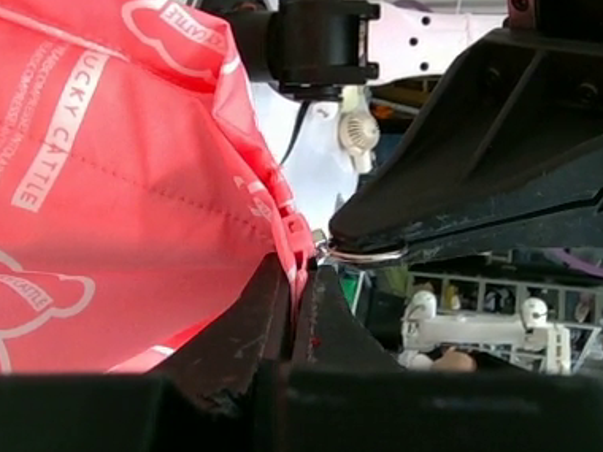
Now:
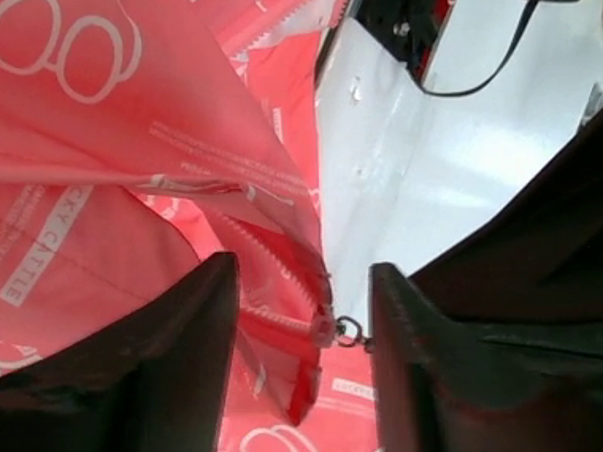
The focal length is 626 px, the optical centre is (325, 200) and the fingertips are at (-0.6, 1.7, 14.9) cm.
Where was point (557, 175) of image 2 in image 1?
[428, 120]
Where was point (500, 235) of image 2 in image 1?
[397, 170]
